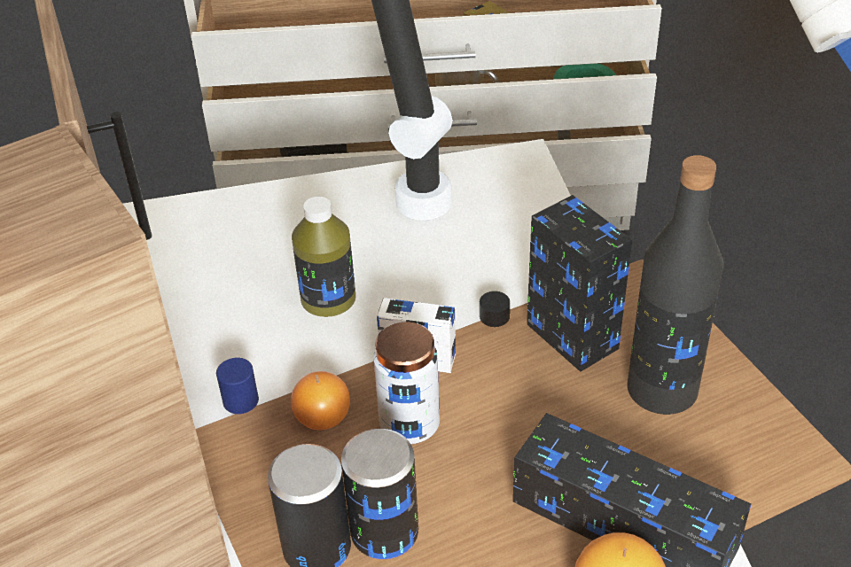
Tell me how far into the scene the bottle located at x=324, y=260 sits, measured from the camera. Answer in centimetres.
approx. 129 cm
Tell me how far into the scene the box located at x=626, y=496 sits, measured from the camera. Answer in centimetres.
approx. 106 cm
Tell me how far into the scene the surface at x=87, y=99 sits, measured from the camera. Answer in centimetres.
approx. 289 cm
Tell me how far into the scene the surface at x=656, y=466 sits, measured from the camera. Answer in centimetres.
approx. 109 cm
Tell me how far into the scene the cap located at x=495, y=308 sits, measured from the camera. Answer in centimetres.
approx. 131 cm
Tell me how far into the scene the can located at x=380, y=493 sits, measured from the camera. Answer in centimetres.
approx. 103 cm
